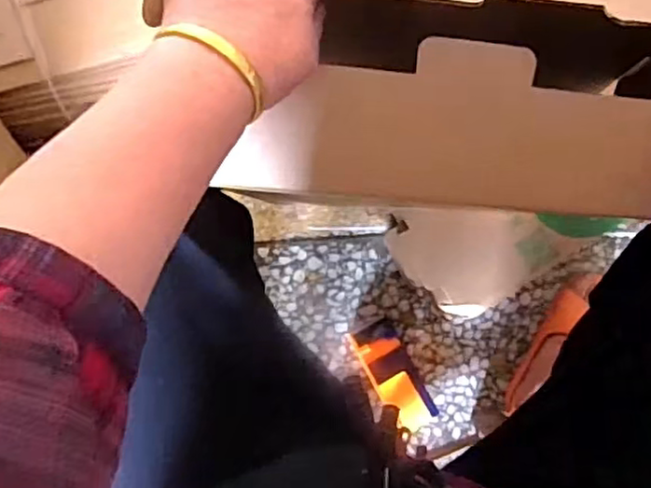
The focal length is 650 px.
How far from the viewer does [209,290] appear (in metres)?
0.500

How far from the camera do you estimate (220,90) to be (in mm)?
336

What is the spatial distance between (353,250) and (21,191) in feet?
2.168

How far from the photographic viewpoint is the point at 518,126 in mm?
422

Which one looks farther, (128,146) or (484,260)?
(484,260)

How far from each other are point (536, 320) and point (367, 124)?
0.581 meters

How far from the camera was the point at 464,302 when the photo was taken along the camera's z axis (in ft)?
2.818

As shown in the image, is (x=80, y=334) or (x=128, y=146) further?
(x=128, y=146)

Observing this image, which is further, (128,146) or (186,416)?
(186,416)

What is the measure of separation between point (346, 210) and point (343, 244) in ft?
0.160

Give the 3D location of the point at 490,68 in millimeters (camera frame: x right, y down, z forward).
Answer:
(105, -112, 399)

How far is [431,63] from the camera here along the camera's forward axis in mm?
404

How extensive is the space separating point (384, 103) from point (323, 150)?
0.053 metres

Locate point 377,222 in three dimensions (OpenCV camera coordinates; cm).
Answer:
(7.7, -3.1, 93.4)

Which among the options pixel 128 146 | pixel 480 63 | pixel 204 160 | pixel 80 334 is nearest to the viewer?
pixel 80 334

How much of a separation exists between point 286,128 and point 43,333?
0.225 m

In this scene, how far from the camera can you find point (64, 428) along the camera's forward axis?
25.3 centimetres

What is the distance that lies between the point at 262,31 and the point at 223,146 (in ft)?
0.214

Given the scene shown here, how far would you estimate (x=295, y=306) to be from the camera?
3.032ft

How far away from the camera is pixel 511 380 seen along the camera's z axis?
869mm

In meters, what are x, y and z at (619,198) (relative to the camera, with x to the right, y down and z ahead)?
(0.207, -0.032, 0.429)

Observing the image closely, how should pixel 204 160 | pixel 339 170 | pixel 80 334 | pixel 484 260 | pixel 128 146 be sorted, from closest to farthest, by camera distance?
pixel 80 334, pixel 128 146, pixel 204 160, pixel 339 170, pixel 484 260

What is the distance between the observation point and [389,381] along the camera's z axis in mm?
863
